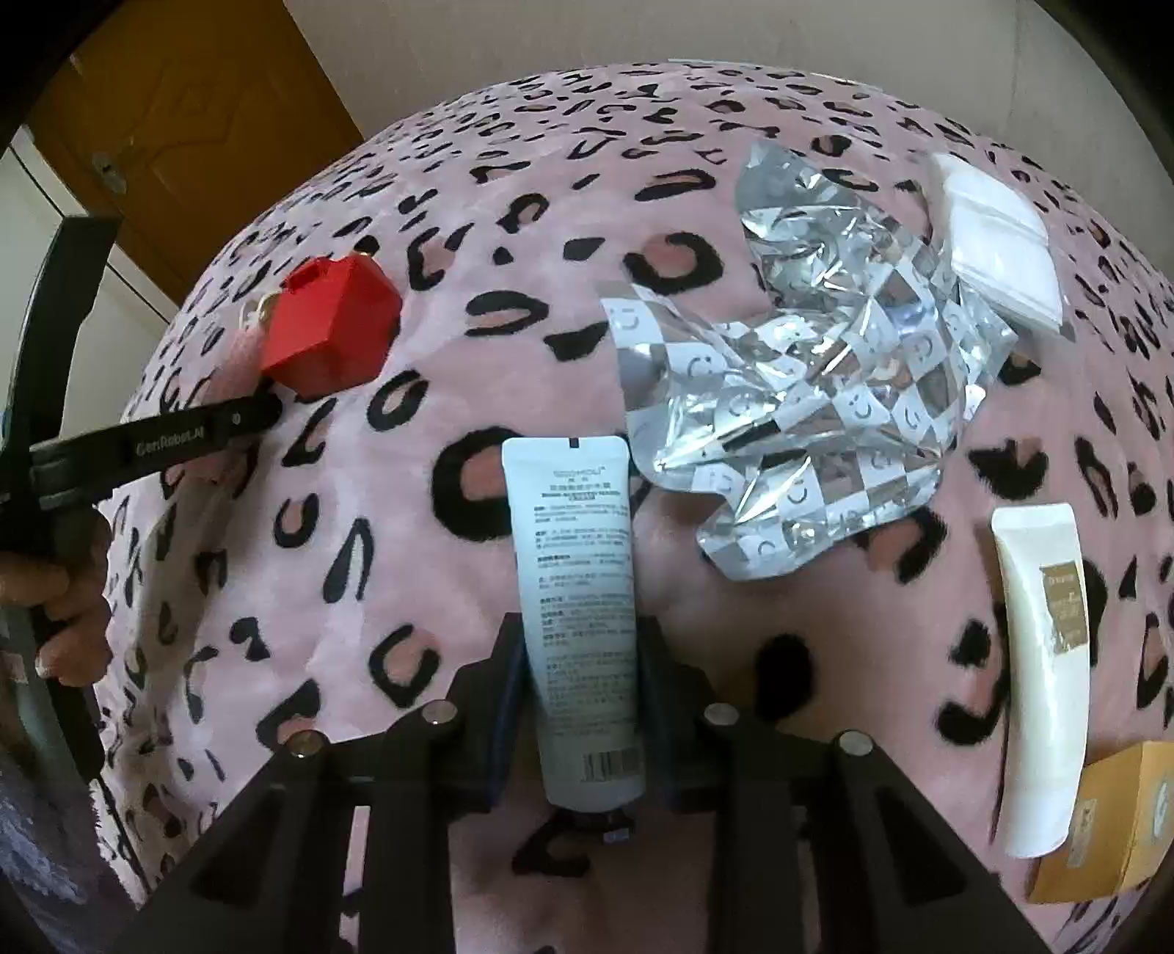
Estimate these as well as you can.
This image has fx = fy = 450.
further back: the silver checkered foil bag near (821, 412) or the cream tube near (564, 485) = the cream tube
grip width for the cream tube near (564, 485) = 2.7 cm
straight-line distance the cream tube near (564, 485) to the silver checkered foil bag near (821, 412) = 6.6 cm
